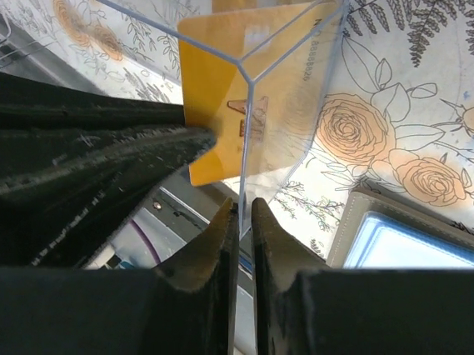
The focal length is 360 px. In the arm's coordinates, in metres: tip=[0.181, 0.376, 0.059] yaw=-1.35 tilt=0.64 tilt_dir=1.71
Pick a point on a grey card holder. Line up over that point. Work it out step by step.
Grey card holder: at (365, 201)
Spot straight below the gripper: (304, 139)
Error right in the picture ~ 0.035 m
Error up in the picture ~ -0.030 m
Picture right, in the arm's axes = (cos(yaw), sin(yaw)) = (cos(-1.35), sin(-1.35)) = (0.219, -0.976)
Picture up, in the arm's axes = (-sin(yaw), cos(yaw)) = (0.976, 0.219)
Move = error right * picture right + error up * picture up = 0.035 * (0.219, -0.976) + (-0.030) * (0.976, 0.219) = (-0.022, -0.041) m
New position = tip + move = (0.181, 0.376) + (-0.022, -0.041) = (0.159, 0.335) m
Length of the move = sqrt((-0.022)**2 + (-0.041)**2) = 0.047 m
Lined up before the move (within 0.02 m)? 0.047 >= 0.02, so no
